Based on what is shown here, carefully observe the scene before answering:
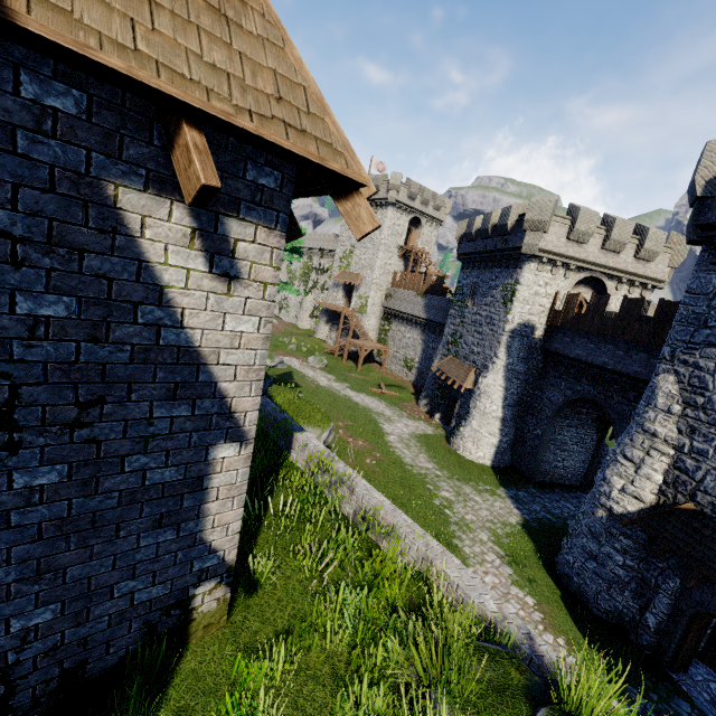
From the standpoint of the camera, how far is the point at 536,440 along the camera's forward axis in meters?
23.6

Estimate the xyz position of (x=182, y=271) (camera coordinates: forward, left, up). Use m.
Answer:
(3.33, 1.63, 0.81)

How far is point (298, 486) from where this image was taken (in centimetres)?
866

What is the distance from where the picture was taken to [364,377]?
1578 inches

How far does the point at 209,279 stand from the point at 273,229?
0.84 meters

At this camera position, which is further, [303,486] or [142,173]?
[303,486]

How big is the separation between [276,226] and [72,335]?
209cm

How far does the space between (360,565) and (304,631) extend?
1.65 m

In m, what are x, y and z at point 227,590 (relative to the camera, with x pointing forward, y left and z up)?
(4.75, 1.73, -3.08)

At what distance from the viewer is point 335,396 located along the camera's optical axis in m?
31.8

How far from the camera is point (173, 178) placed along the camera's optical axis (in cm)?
309

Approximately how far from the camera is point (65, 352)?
2967 mm

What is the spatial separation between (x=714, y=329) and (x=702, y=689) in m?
11.4

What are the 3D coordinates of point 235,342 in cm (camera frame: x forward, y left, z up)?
(384, 132, 16)

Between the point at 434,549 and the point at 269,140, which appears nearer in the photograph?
the point at 269,140

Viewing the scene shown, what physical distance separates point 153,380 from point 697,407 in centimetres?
1591

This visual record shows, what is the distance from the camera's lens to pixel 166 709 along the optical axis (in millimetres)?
3910

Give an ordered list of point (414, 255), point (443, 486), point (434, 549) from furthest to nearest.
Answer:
point (414, 255) → point (443, 486) → point (434, 549)

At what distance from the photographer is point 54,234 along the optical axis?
2.72m

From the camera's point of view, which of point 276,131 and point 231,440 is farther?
point 231,440

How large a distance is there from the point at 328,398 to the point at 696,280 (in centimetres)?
2406

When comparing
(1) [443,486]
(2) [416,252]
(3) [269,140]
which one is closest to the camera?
(3) [269,140]

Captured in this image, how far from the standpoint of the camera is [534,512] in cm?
1947
